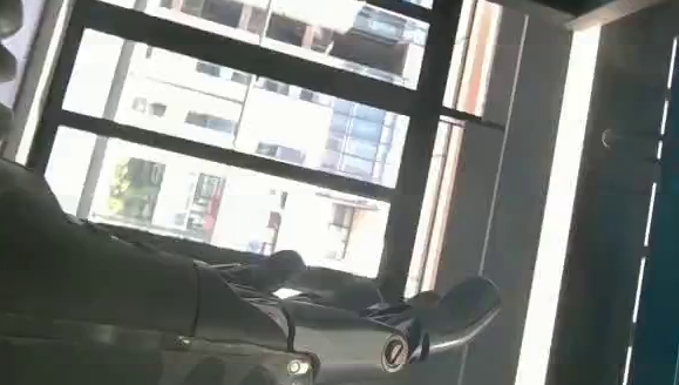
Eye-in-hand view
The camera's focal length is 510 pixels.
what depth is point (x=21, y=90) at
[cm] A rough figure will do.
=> Maybe 235 cm.
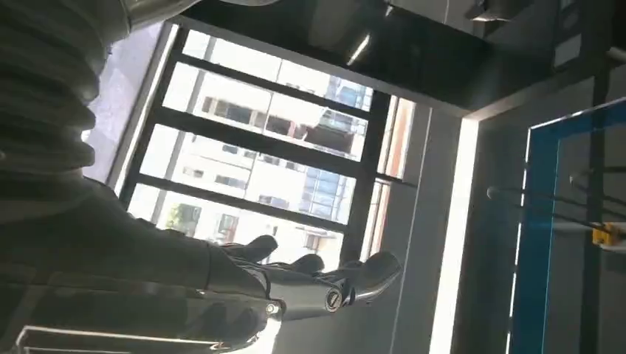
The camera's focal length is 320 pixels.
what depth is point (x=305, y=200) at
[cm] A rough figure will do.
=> Maybe 268 cm.
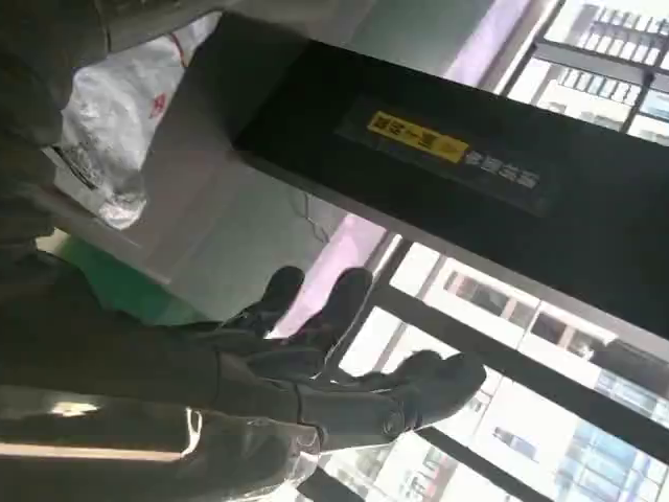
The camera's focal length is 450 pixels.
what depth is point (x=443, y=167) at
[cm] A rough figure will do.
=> Maybe 39 cm.
